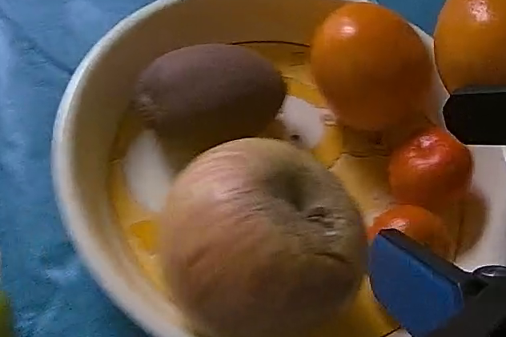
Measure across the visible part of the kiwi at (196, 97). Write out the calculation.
True span ≈ 6.4 cm
Opposite edges: (139, 114), (279, 74)
Span in the image = √((279 − 139)² + (114 − 74)²) = 146 px
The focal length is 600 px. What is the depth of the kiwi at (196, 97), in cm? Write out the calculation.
Depth = focal length × true span / span in the image = 600 × 6.4 / 146 = 26.3 cm
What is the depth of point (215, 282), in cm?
17.1
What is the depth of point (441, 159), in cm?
23.5
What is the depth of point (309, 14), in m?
0.31
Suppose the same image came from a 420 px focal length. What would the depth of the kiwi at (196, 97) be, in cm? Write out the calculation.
Depth = focal length × true span / span in the image = 420 × 6.4 / 146 = 18.4 cm
